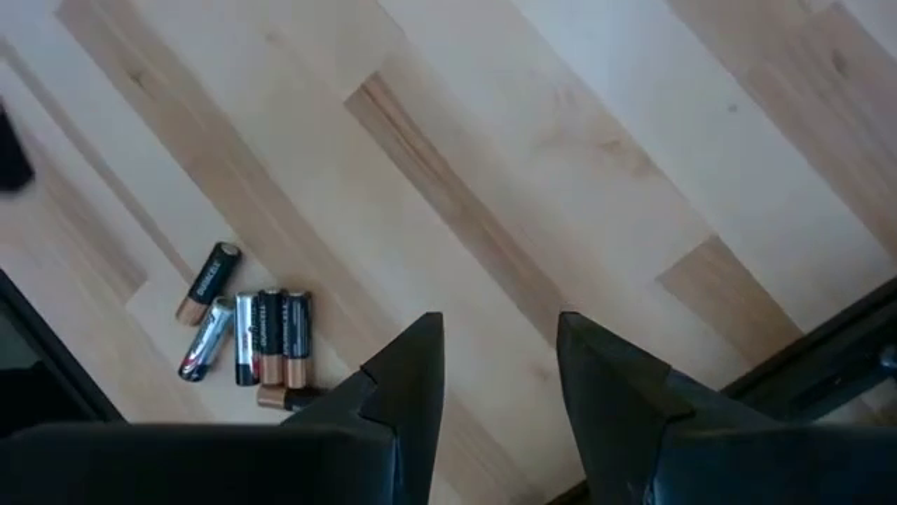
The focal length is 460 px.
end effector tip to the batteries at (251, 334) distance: 17.2 centimetres
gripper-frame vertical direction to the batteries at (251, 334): down
